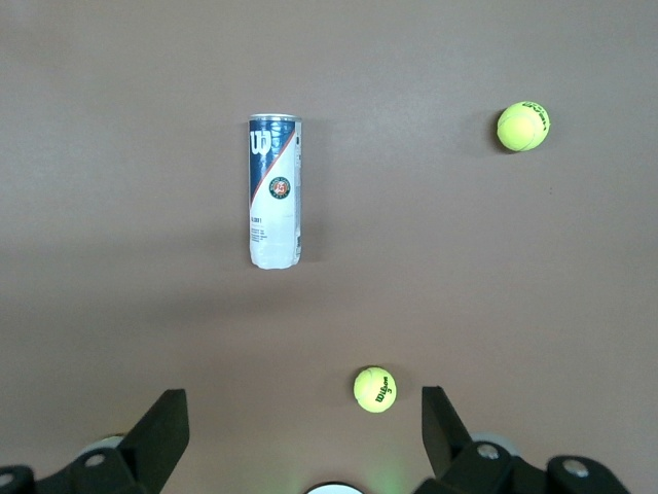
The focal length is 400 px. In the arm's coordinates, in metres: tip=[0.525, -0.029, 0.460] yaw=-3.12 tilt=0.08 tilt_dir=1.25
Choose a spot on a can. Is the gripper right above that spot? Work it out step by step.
Can: pixel (275, 133)
Where the gripper would land: (329, 229)
Error right in the image ≈ -0.068 m
Error up in the image ≈ 0.141 m
Image right, in the arm's axes = (cos(yaw), sin(yaw)) = (cos(-3.12), sin(-3.12)) = (-1.000, -0.022)
Image up, in the arm's axes = (-sin(yaw), cos(yaw)) = (0.022, -1.000)
Move = error right · image right + error up · image up = -0.068 · (-1.000, -0.022) + 0.141 · (0.022, -1.000) = (0.071, -0.140) m
New position = tip + move = (0.525, -0.029) + (0.071, -0.140) = (0.596, -0.169) m
Distance to move = √(0.071² + (-0.140)²) = 0.157 m
Lined up (within 0.02 m)? 0.157 ≥ 0.02, so no
